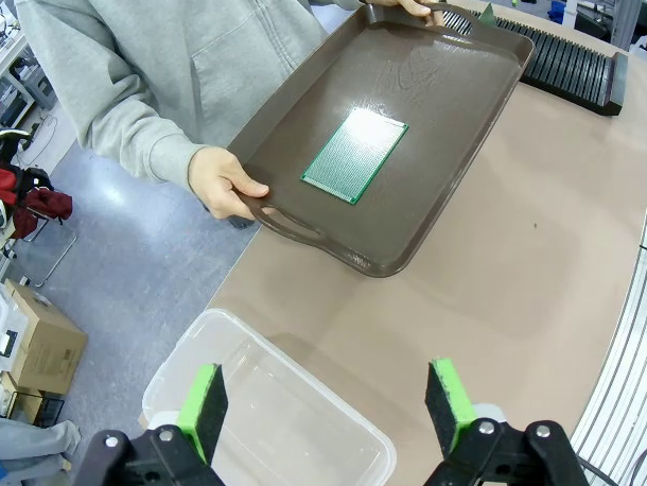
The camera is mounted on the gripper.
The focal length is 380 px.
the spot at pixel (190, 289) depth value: 1.64 m
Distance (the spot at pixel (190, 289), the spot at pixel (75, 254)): 0.98 m
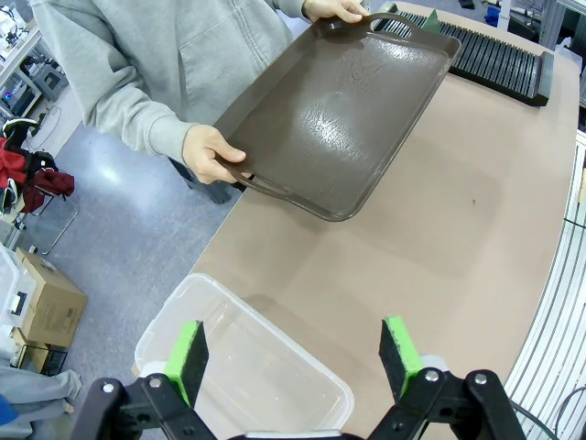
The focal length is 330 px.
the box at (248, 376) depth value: 0.53 m
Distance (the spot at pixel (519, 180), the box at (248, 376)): 0.61 m
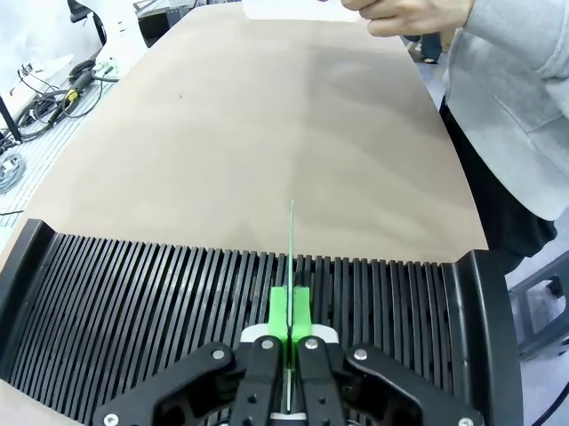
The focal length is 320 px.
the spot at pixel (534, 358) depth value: 0.90 m
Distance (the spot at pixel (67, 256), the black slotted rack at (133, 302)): 0.11 m
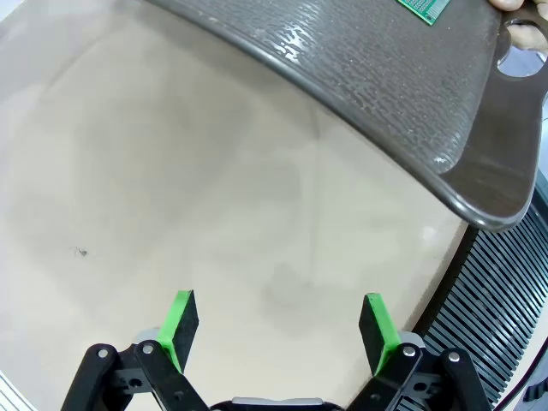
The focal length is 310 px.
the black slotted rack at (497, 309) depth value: 0.28 m
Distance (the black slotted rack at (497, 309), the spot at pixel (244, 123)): 0.35 m
